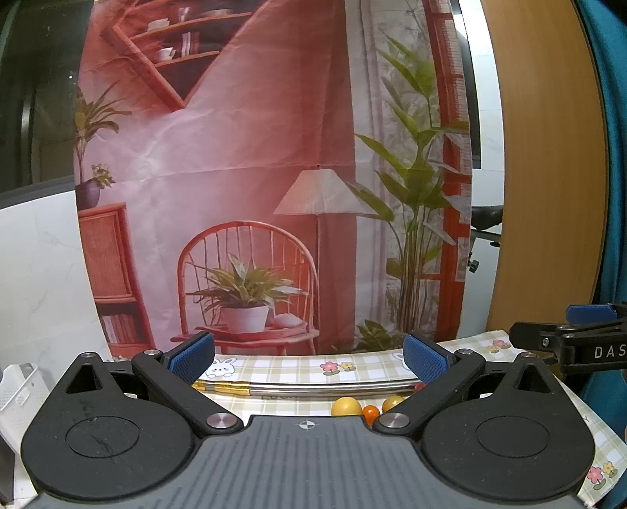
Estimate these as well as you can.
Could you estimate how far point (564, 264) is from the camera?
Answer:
~543 millimetres
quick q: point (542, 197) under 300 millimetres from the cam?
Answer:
Nope
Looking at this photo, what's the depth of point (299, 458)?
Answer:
~49 millimetres
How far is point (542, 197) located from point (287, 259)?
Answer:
~708 millimetres
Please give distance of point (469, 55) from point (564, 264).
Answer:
~1147 millimetres
